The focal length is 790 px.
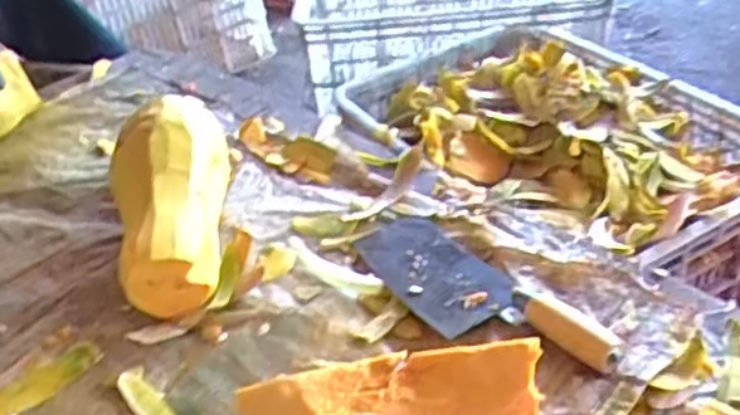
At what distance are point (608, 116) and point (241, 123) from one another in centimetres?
43.9

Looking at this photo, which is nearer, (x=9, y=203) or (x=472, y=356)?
(x=472, y=356)

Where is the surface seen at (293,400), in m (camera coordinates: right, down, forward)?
(-0.056, 0.141, 0.576)

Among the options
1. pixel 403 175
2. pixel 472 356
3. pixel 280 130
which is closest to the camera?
pixel 472 356

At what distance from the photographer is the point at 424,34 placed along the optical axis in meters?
1.218

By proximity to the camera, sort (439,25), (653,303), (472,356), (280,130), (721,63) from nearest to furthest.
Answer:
(472,356)
(653,303)
(280,130)
(439,25)
(721,63)

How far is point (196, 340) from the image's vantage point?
0.689 meters

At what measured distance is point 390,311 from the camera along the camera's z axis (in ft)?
2.264

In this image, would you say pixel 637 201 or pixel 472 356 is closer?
pixel 472 356

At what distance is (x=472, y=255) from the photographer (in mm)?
722

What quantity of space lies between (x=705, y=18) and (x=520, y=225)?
1.181m

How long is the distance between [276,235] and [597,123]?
0.398m

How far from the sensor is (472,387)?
1.868ft

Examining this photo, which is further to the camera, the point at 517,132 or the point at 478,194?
the point at 517,132

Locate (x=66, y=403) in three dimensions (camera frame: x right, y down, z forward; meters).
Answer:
(-0.247, 0.159, 0.640)

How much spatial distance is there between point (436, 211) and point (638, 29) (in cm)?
107.8

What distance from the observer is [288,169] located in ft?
2.921

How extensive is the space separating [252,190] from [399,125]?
0.778 feet

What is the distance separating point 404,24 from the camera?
47.99 inches

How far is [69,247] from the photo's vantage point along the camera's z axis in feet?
2.666

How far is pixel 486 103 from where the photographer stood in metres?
0.977

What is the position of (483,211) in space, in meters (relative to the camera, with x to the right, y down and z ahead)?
(0.114, 0.004, 0.789)

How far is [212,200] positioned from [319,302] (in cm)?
16.0
